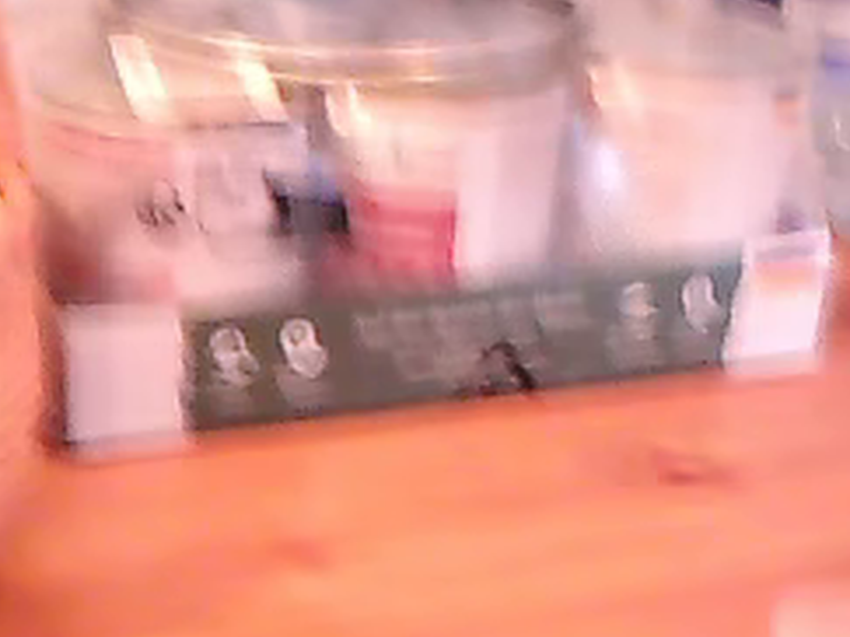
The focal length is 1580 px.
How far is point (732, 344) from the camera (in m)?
0.628
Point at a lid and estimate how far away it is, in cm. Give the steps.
Location: (323, 26)
Edges: (115, 7), (575, 40)
Span in pixels = sqrt((575 - 115)**2 + (40 - 7)**2) = 461 px
Real span ~ 18.5 cm
Depth = focal length * real span / span in pixels = 1580 * 18.5 / 461 = 63.4 cm
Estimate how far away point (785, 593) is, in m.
0.492
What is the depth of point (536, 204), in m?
0.585
